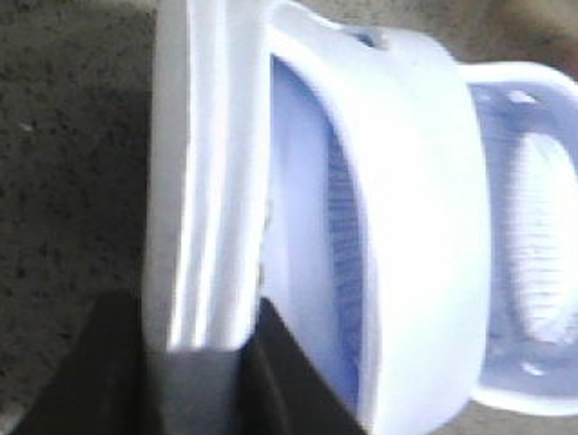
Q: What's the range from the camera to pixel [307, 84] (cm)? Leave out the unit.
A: 15.9
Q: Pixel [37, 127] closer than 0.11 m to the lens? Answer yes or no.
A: no
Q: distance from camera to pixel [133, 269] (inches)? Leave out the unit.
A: 9.5
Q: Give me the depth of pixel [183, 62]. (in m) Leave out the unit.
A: 0.114
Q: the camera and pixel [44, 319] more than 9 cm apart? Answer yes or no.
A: yes
